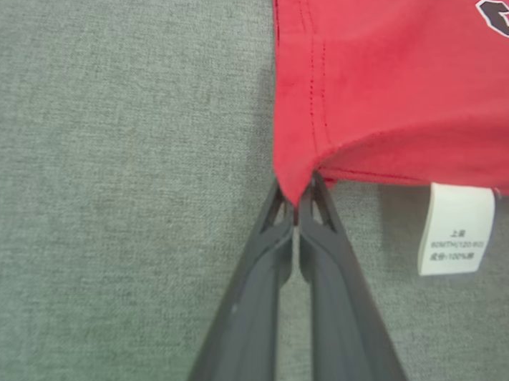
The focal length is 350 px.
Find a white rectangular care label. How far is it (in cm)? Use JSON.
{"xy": [454, 228], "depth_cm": 11.8}
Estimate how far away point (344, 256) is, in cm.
7.6
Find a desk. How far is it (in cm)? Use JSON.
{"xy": [12, 149], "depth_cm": 12.0}
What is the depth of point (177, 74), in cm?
14.9
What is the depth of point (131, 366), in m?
0.103
